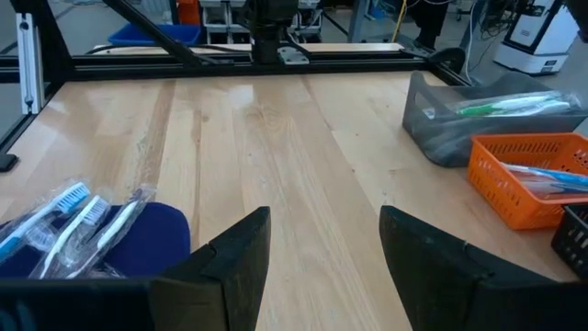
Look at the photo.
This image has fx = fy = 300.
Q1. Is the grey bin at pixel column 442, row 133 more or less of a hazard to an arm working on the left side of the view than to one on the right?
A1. less

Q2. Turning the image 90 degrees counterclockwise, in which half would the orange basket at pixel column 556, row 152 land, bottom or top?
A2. top

